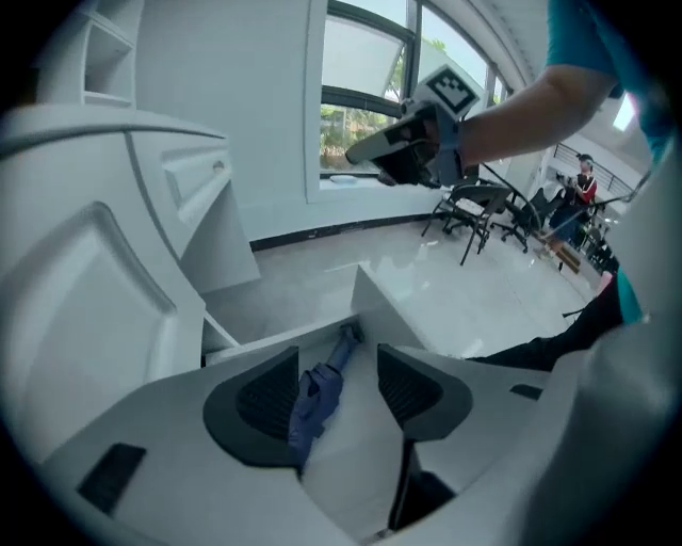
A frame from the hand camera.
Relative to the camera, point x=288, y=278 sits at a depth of 111.8 cm.
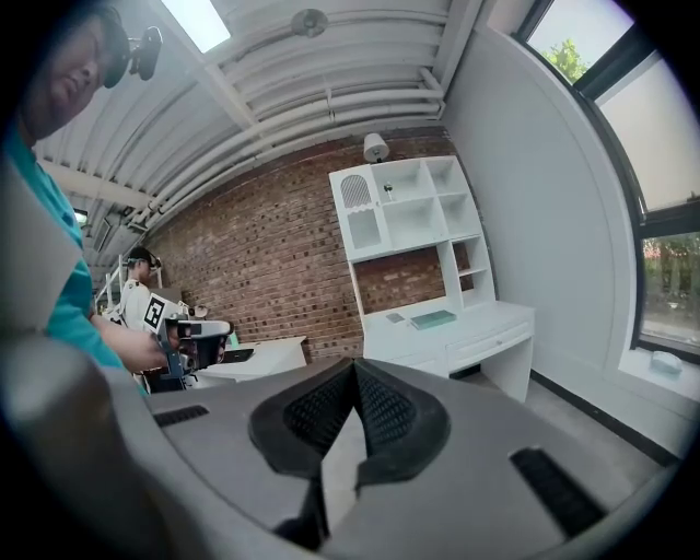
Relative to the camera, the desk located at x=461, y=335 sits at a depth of 74.0 cm.
